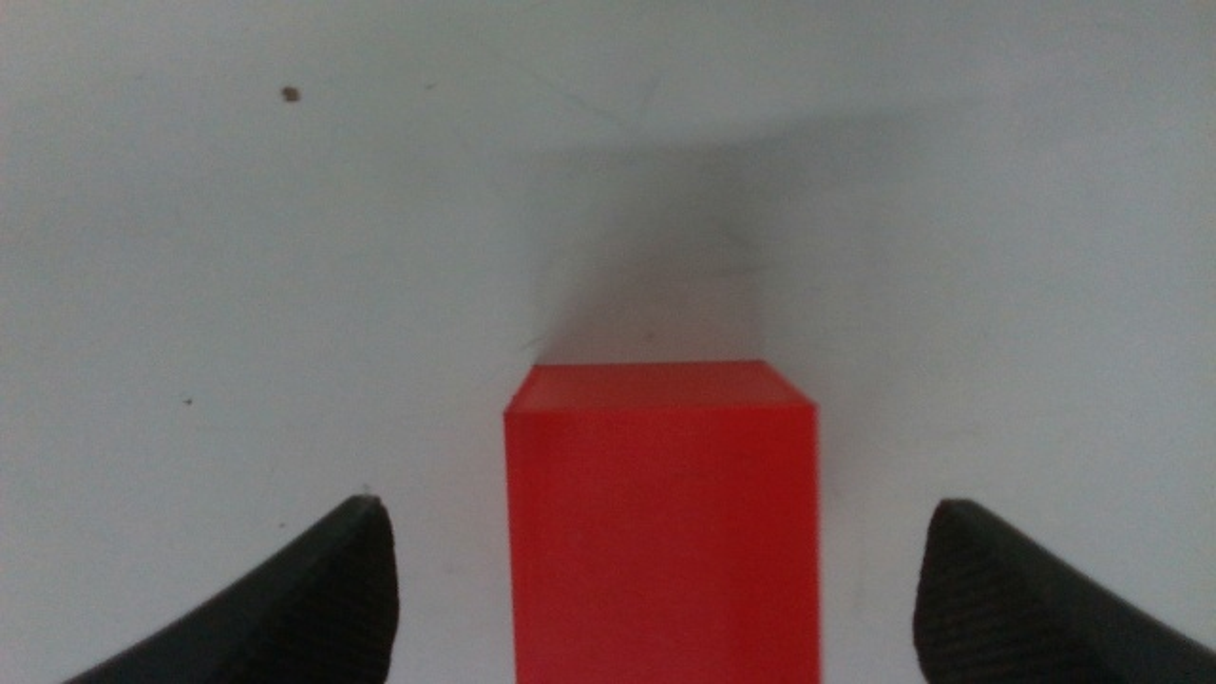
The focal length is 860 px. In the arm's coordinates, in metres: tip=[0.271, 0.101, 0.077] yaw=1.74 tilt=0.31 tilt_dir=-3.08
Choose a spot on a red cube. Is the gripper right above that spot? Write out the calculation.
Red cube: at (665, 519)
Spot straight below the gripper: (643, 558)
Offset right in the picture ≈ 0.003 m
Offset up in the picture ≈ 0.006 m
Picture right, in the arm's axes = (cos(yaw), sin(yaw)) = (cos(1.74), sin(1.74)) = (-0.168, 0.986)
Picture up, in the arm's axes = (-sin(yaw), cos(yaw)) = (-0.986, -0.168)
Move = offset right * picture right + offset up * picture up = 0.003 * (-0.168, 0.986) + 0.006 * (-0.986, -0.168) = (-0.006, 0.002) m
Goal = tip + move = (0.271, 0.101) + (-0.006, 0.002) = (0.265, 0.103) m
Distance to move = sqrt((-0.006)^2 + 0.002^2) = 0.006 m
Lined up (within 0.02 m)? 0.006 < 0.02, so yes
